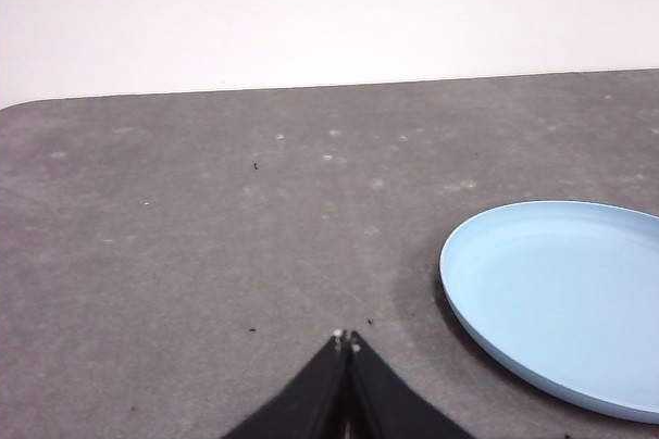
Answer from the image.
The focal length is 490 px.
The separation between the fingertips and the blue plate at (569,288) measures 24.3 cm.
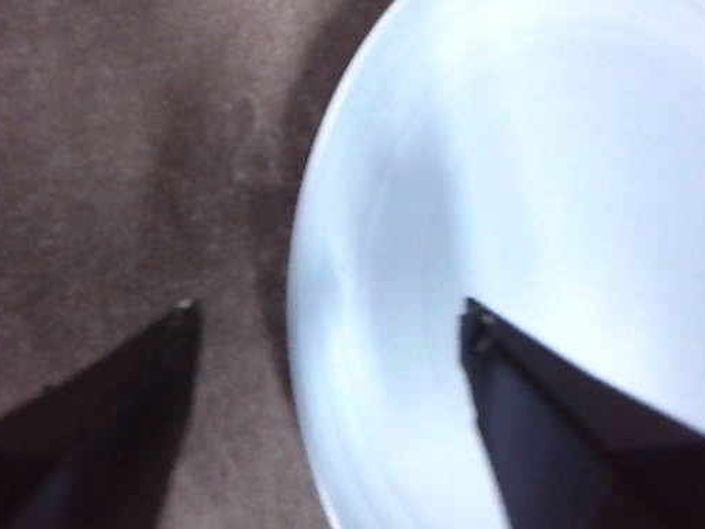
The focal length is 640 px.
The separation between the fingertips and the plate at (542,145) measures 8.6 cm.
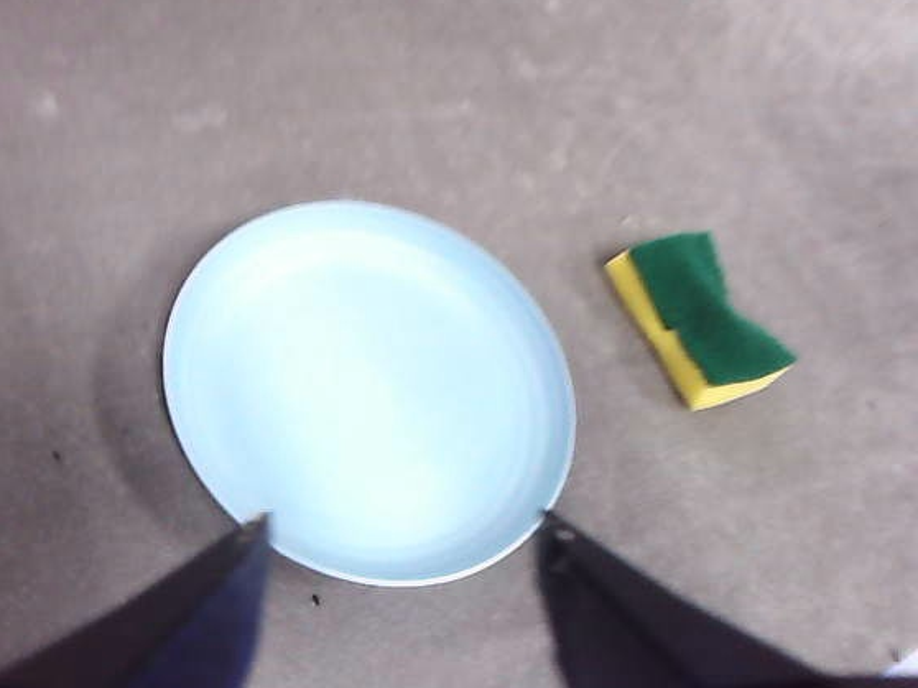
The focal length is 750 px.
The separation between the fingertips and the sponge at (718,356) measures 35.6 cm.
